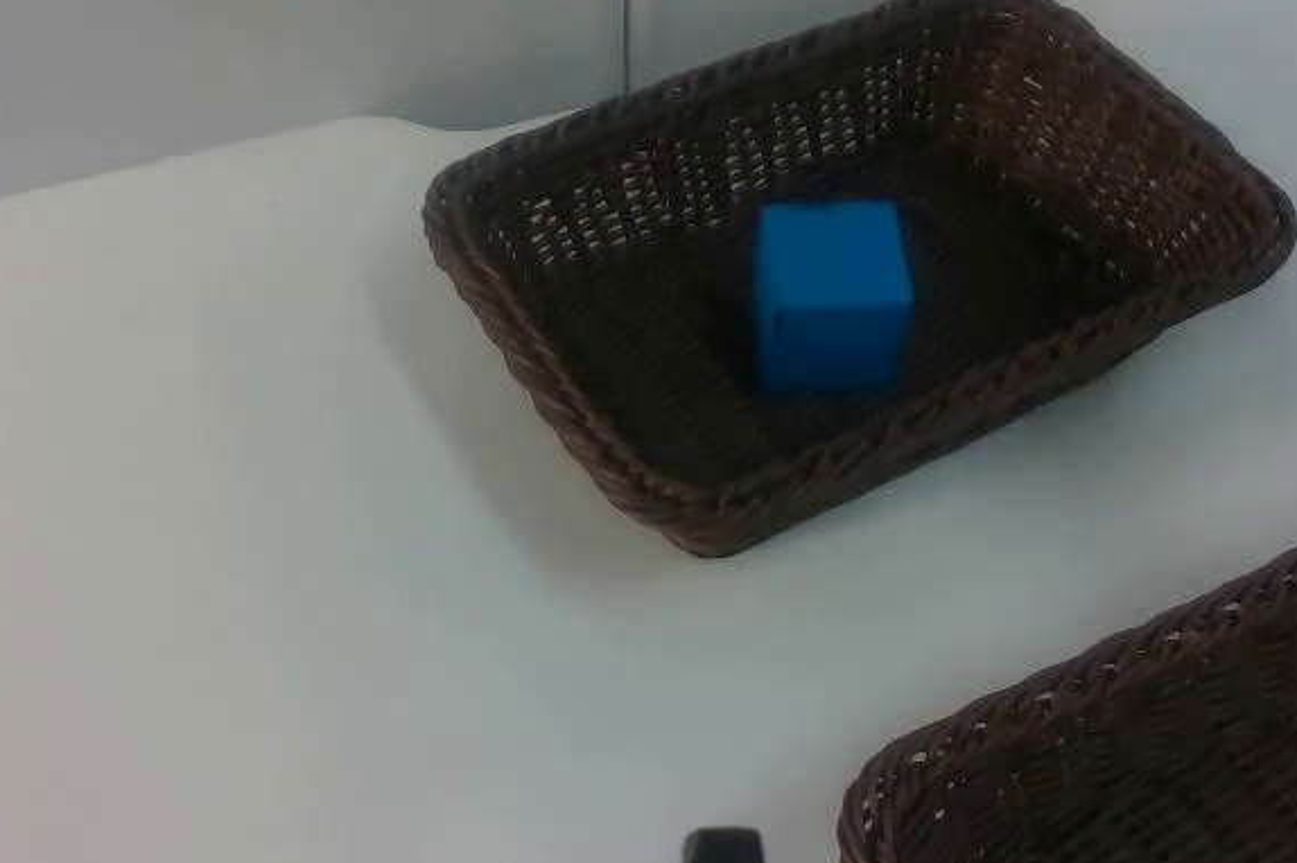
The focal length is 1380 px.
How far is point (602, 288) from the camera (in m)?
0.563
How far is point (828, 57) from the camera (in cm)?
56.9
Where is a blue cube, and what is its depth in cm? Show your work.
Location: (830, 269)
Endpoints: (833, 204), (833, 391)
Size in the image = 391 - 204 = 187 px
Actual size: about 6.9 cm
Distance = focal length * actual size / size in the image = 1380 * 6.9 / 187 = 50.9 cm
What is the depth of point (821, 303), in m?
0.489
